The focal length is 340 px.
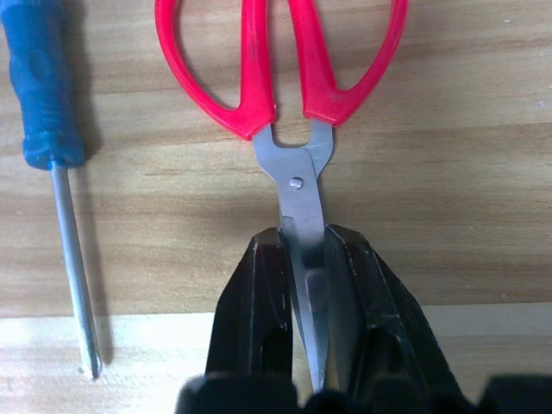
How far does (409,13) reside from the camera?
0.121m

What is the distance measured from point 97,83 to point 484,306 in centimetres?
15.7

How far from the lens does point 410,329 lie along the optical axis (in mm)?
64

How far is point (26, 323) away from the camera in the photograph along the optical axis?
11.7 centimetres

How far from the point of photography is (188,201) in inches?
4.65

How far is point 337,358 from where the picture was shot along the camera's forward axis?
80mm

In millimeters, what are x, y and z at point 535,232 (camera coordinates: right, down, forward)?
(83, 8, 107)

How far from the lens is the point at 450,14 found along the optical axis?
0.394 ft

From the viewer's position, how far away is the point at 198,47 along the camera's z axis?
0.414ft

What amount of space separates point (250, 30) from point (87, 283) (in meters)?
0.104

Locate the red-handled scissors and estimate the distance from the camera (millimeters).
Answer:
[257,78], 117 millimeters

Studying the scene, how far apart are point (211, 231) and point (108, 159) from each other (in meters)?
0.047

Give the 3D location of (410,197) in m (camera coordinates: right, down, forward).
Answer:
(0.045, -0.004, 0.112)

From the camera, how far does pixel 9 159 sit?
0.425 ft

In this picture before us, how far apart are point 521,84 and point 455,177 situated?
0.135 ft
